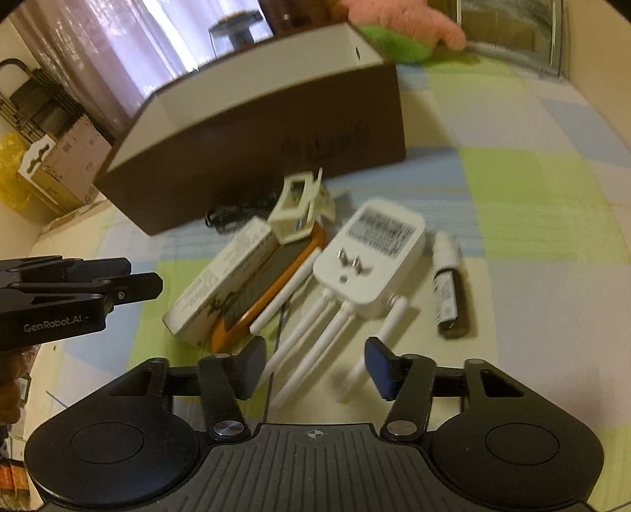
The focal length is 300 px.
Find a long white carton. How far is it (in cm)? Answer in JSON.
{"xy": [224, 275], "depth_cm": 23.9}
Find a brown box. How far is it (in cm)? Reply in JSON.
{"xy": [256, 138], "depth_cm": 25.3}
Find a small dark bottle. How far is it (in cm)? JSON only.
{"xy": [447, 287], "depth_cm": 19.3}
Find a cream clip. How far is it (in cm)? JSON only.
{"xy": [299, 208], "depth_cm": 24.6}
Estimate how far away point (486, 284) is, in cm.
20.7
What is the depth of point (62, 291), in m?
0.118
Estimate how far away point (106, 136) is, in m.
1.643
